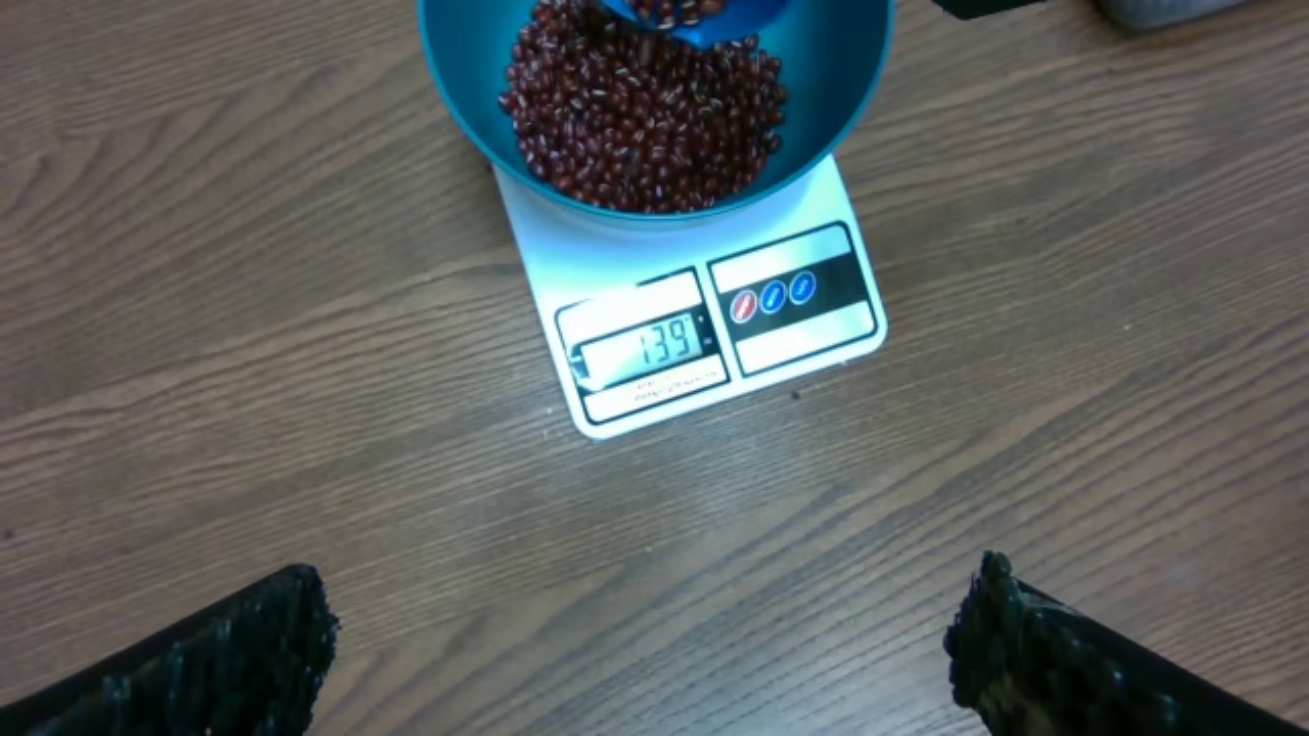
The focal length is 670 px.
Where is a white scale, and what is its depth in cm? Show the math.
Pixel: (698, 309)
Edges: (539, 308), (851, 211)
Size in pixels = √((851 − 539)² + (308 − 211)²) = 327 px
Actual size ≈ 15.1 cm
Distance from the camera = focal length × actual size ÷ size in pixels = 670 × 15.1 ÷ 327 = 30.9 cm
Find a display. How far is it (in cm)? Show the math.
Pixel: (657, 346)
Edges: (588, 368), (697, 333)
Size in pixels = √((697 − 588)² + (368 − 333)²) = 114 px
Actual size ≈ 5.2 cm
Distance from the camera = focal length × actual size ÷ size in pixels = 670 × 5.2 ÷ 114 = 30.6 cm
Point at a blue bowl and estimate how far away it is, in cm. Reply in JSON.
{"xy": [829, 33], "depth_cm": 27.3}
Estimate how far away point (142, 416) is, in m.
0.313
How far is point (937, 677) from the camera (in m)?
0.308
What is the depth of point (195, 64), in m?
0.331
